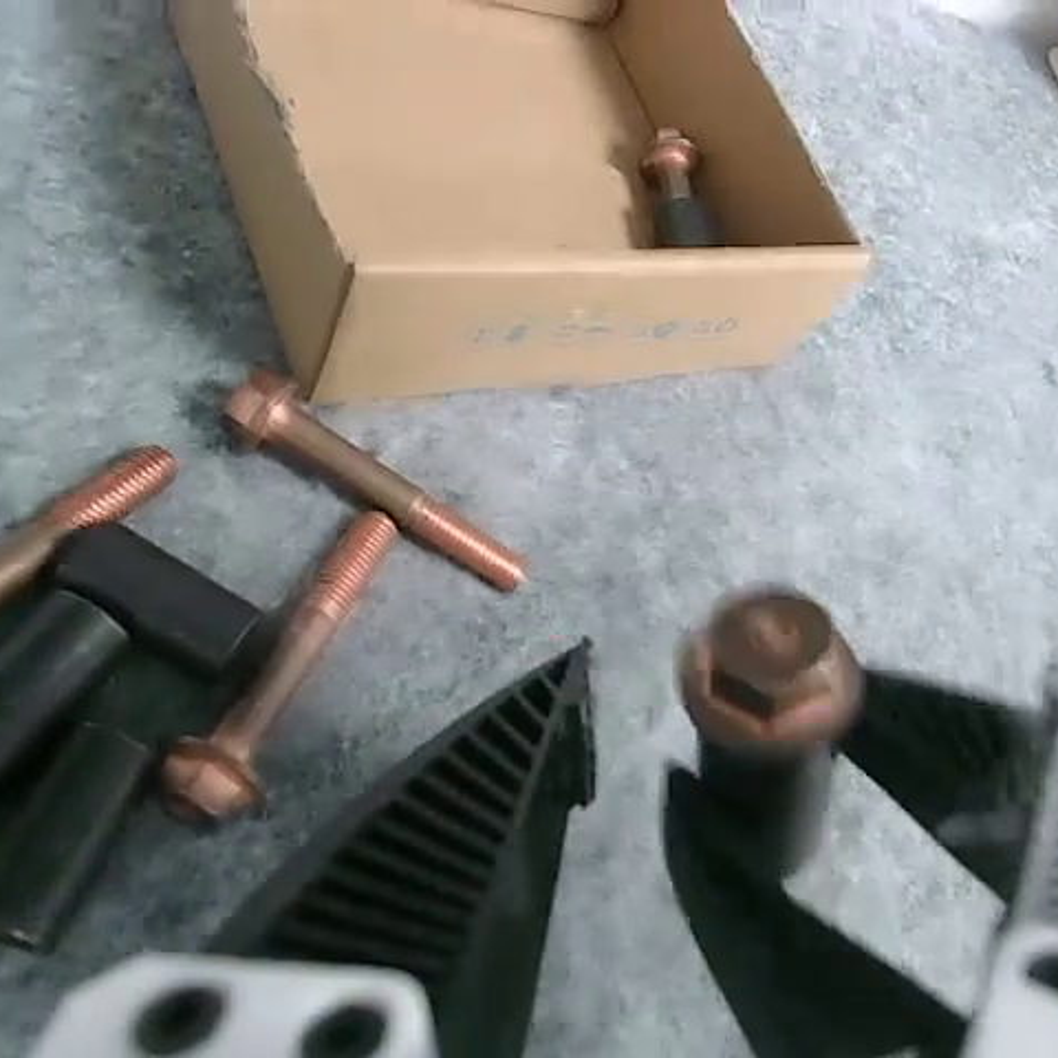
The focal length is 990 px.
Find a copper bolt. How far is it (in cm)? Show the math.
Pixel: (265, 408)
Edge pixels: (235, 393), (521, 558)
Span in pixels = √((521 - 235)² + (558 - 393)²) = 330 px
Actual span ≈ 7.1 cm
Depth = focal length × actual span / span in pixels = 990 × 7.1 / 330 = 21.3 cm
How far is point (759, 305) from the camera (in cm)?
27.4
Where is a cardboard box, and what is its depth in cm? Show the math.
Pixel: (430, 155)
Edge pixels: (234, 200), (834, 200)
Span in pixels = 834 - 234 = 600 px
Actual span ≈ 16.3 cm
Depth = focal length × actual span / span in pixels = 990 × 16.3 / 600 = 26.9 cm
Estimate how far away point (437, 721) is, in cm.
21.1
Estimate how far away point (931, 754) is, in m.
0.130
